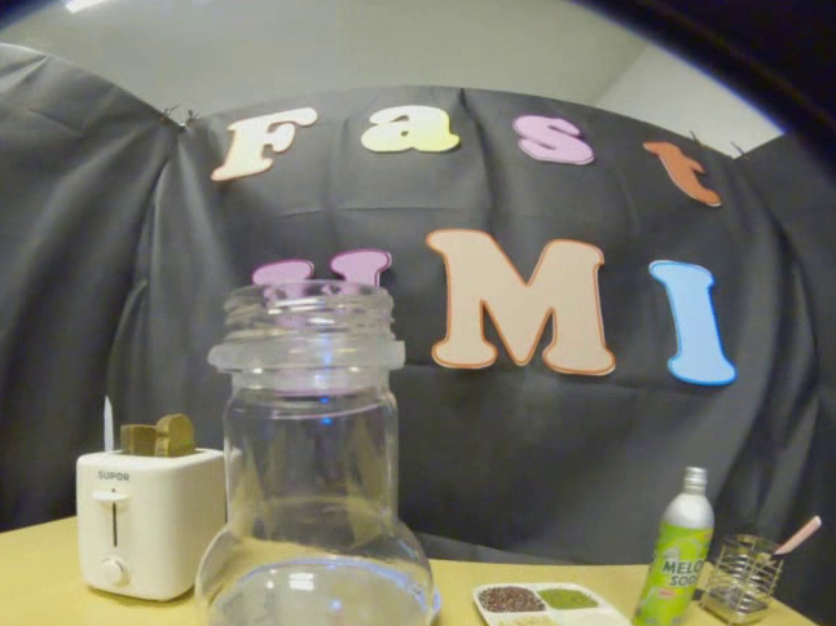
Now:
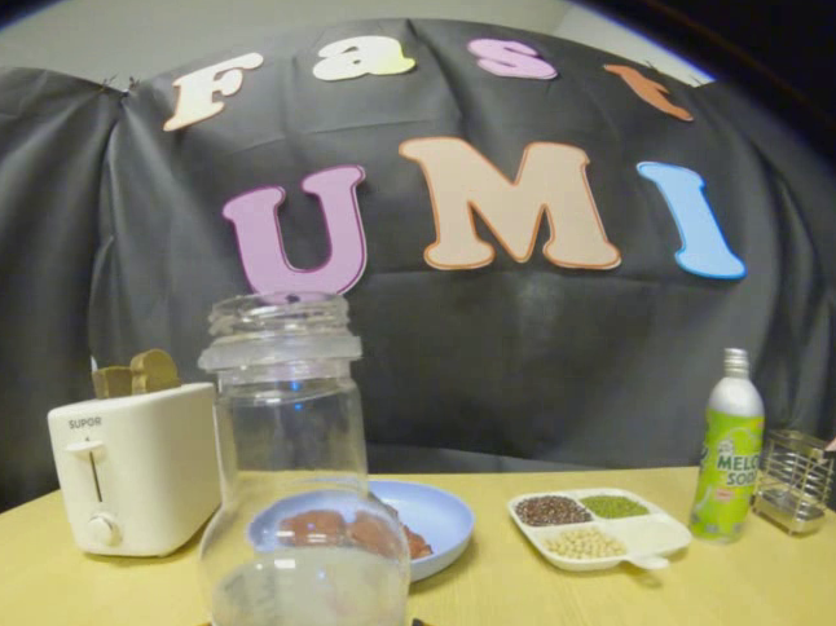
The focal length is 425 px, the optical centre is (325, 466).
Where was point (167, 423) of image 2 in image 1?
[186, 486]
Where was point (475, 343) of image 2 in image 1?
[466, 437]
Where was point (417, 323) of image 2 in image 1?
[416, 414]
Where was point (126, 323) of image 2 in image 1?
[144, 372]
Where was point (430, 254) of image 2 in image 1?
[437, 351]
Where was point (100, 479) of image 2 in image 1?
[118, 527]
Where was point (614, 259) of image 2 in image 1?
[608, 365]
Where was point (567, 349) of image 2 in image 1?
[550, 450]
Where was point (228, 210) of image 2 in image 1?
[257, 276]
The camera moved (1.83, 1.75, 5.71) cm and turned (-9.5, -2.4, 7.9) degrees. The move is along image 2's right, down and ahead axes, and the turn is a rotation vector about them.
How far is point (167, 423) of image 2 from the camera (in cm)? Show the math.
Same point in image 1: (186, 486)
Lens distortion: too large to triangulate
Estimated depth ≈ 36.1 cm
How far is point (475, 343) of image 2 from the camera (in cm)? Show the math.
Same point in image 1: (466, 437)
Lens distortion: too large to triangulate
Estimated depth ≈ 61.8 cm
